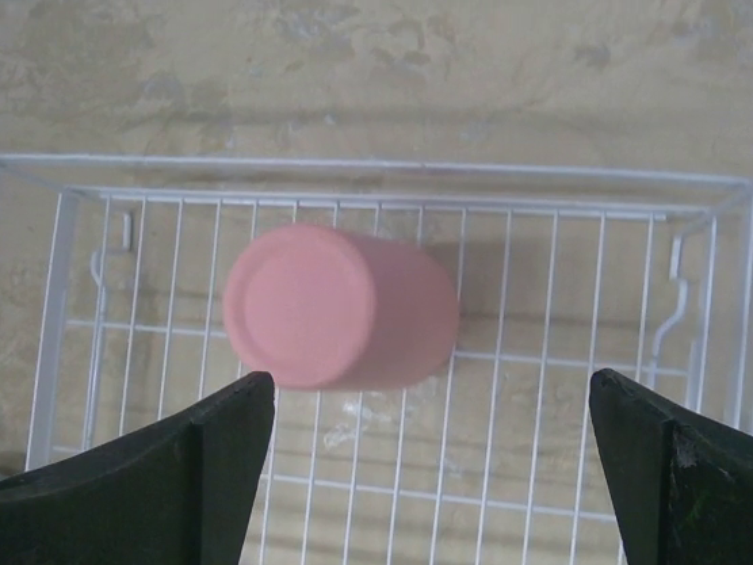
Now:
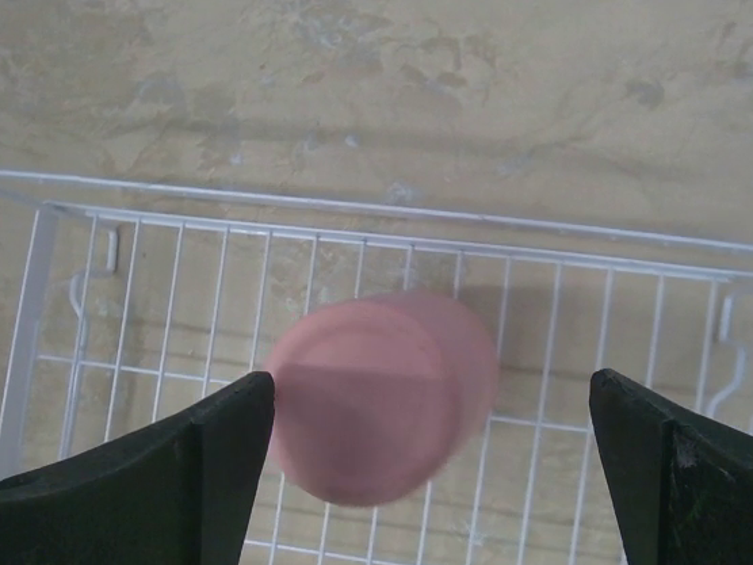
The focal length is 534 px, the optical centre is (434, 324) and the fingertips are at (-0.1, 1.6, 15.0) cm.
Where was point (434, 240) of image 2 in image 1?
[398, 198]
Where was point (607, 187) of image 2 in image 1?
[560, 145]
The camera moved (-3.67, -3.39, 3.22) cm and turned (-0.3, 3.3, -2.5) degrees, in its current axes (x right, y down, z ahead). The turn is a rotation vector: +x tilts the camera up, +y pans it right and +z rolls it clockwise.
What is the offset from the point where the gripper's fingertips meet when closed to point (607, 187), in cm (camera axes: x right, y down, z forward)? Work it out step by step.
In image 1: (560, 145)
Lens distortion: small
With the camera's turn undone = (560, 145) rotated by (0.3, -3.3, 2.5) degrees = (536, 149)
Disparity in x = 536 - 607 = -71 px
Pixels from centre = 536 - 434 = 102 px
Depth = (focal length × move right - pixels from centre × move ahead) / disparity = (534 × (-3.67) - 102 × 3.22) / (-71) = (-1959.78 - 328.44) / (-71) = -2288.22 / (-71) = 32.2 cm
Right of the camera = (x - centre x) × depth / focal length = (607 - 434) × 32.2 / 534 = 10.4 cm
Down from the camera = (y - centre y) × depth / focal length = (187 - 324) × 32.2 / 534 = -8.3 cm
From the fingertips = (right, down, depth) - fingertips = (10.4, -8.3, 32.2) - (-0.1, 1.6, 15.0) = (10.5, -9.9, 17.2) cm
Between the fingers? no
